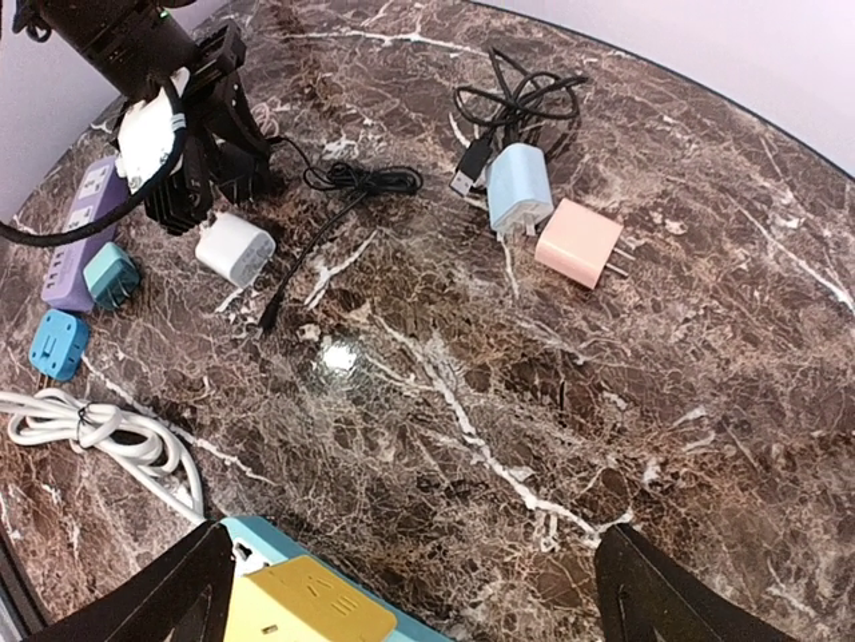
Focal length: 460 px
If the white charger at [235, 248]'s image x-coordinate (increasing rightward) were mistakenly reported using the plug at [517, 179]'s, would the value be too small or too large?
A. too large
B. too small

A.

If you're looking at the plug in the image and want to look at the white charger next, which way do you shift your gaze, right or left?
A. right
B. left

B.

